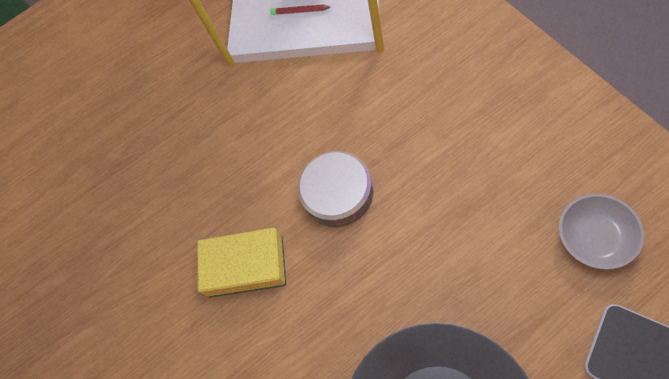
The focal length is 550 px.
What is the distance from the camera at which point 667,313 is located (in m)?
0.54

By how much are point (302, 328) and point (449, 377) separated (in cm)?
16.2

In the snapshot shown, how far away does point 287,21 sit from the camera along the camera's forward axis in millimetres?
739

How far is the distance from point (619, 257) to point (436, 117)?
0.831ft

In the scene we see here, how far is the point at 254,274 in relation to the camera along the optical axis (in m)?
0.59

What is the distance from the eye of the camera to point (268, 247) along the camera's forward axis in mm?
602

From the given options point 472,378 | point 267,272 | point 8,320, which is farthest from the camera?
point 8,320

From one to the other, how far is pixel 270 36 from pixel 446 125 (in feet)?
0.87

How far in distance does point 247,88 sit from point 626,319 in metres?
0.52

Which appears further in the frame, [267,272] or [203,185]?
[203,185]

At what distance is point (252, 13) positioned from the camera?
2.479 ft

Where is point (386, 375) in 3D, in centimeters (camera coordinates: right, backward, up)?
(5.3, -55.1, -18.8)

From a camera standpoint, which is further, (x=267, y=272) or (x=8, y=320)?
(x=8, y=320)

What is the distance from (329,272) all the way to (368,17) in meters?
0.34

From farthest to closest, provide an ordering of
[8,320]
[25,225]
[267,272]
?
[25,225] > [8,320] > [267,272]

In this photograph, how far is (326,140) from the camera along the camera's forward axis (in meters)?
0.68

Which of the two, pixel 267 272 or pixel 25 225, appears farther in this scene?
pixel 25 225

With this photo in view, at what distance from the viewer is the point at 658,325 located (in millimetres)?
527

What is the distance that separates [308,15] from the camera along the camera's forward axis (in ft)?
2.42

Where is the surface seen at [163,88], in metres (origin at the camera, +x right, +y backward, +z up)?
(-0.236, -0.755, 0.140)

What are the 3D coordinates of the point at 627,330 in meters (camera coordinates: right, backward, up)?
(0.285, -0.530, -0.137)

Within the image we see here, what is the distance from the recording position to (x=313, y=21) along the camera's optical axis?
2.401ft

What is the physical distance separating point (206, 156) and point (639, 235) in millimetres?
504
